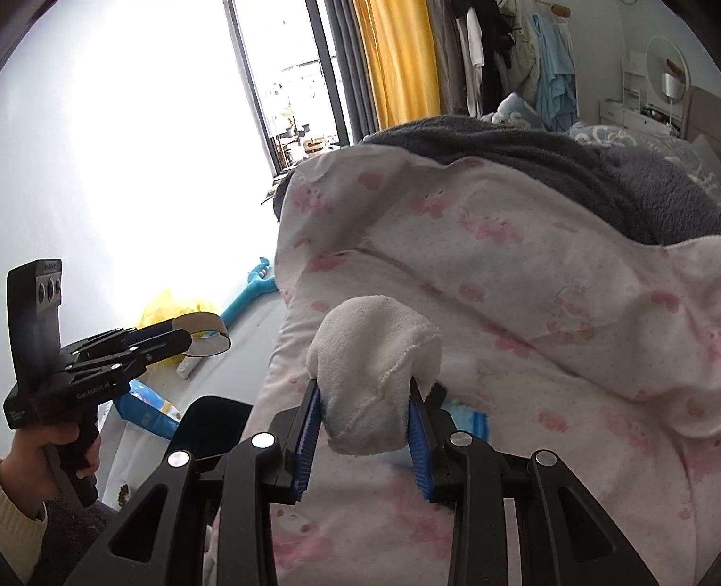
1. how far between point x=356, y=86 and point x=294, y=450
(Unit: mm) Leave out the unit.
1940
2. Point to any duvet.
x=551, y=322
